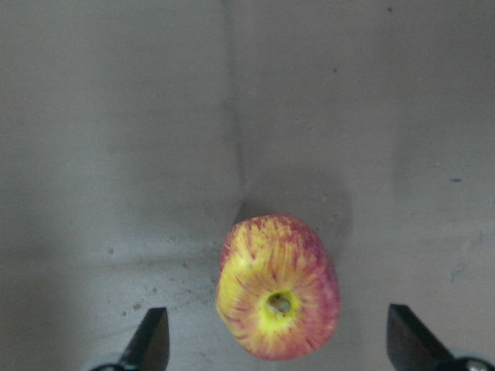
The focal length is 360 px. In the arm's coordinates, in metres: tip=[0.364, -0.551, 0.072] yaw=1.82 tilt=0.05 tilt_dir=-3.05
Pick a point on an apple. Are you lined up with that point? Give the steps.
Apple: pixel (279, 301)
Spot straight below the gripper: (274, 307)
Error right in the picture ≈ 0.003 m
Error up in the picture ≈ 0.002 m
Picture right, in the arm's axes = (cos(yaw), sin(yaw)) = (cos(1.82), sin(1.82)) = (-0.247, 0.969)
Picture up, in the arm's axes = (-sin(yaw), cos(yaw)) = (-0.969, -0.247)
Move = error right * picture right + error up * picture up = 0.003 * (-0.247, 0.969) + 0.002 * (-0.969, -0.247) = (-0.003, 0.002) m
Goal = tip + move = (0.364, -0.551) + (-0.003, 0.002) = (0.361, -0.549) m
Length of the move = sqrt((-0.003)^2 + 0.002^2) = 0.004 m
Lined up (within 0.02 m)? 0.004 < 0.02, so yes
